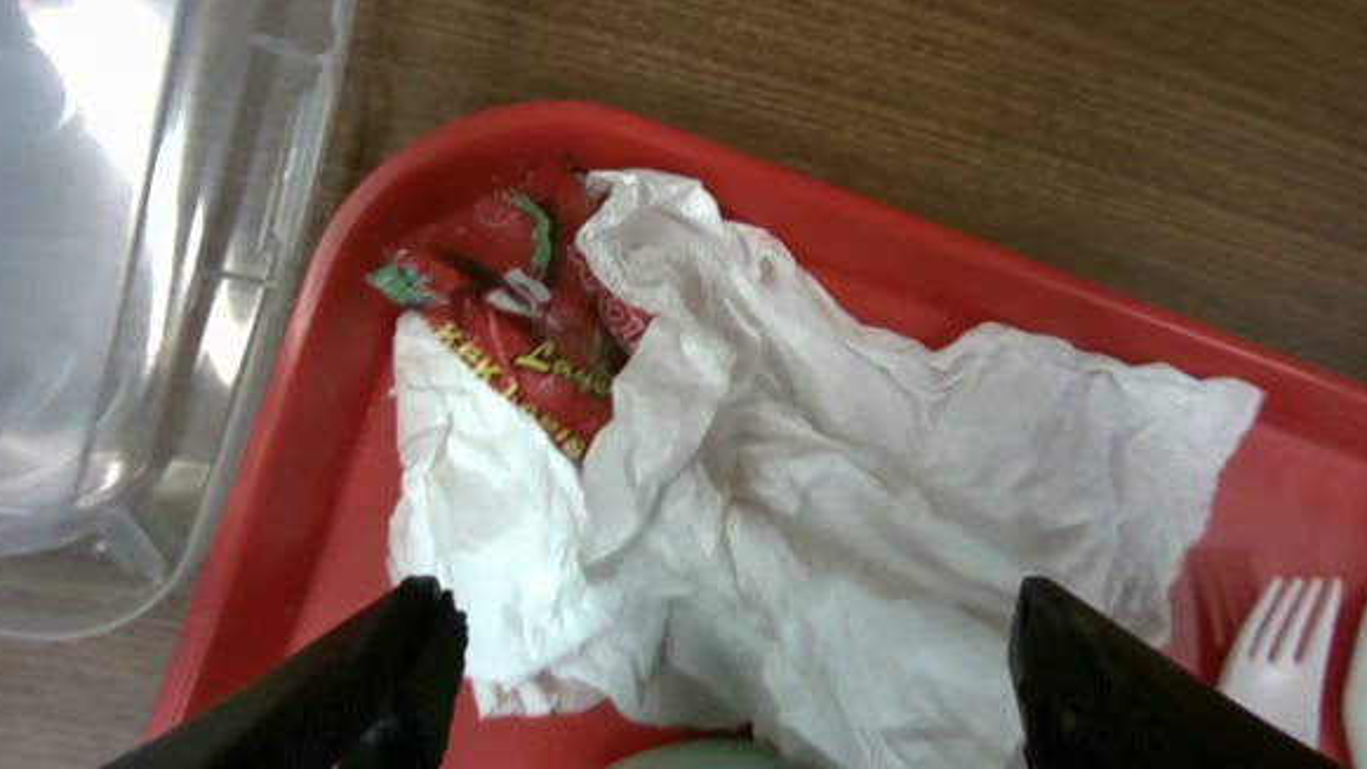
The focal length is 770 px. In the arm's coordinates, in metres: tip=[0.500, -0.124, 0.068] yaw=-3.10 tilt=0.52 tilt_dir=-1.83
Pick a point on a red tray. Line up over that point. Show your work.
Red tray: at (1351, 495)
Where the gripper would land: (686, 533)
Offset right in the image ≈ 0.171 m
Offset up in the image ≈ 0.002 m
Image right, in the arm's axes = (cos(yaw), sin(yaw)) = (cos(-3.10), sin(-3.10)) = (-0.999, -0.042)
Image up, in the arm's axes = (-sin(yaw), cos(yaw)) = (0.042, -0.999)
Move = offset right × image right + offset up × image up = 0.171 × (-0.999, -0.042) + 0.002 × (0.042, -0.999) = (-0.171, -0.009) m
Target = tip + move = (0.500, -0.124) + (-0.171, -0.009) = (0.329, -0.133) m
Distance to move = √((-0.171)² + (-0.009)²) = 0.171 m
Lined up before the move (within 0.02 m)? 0.171 ≥ 0.02, so no
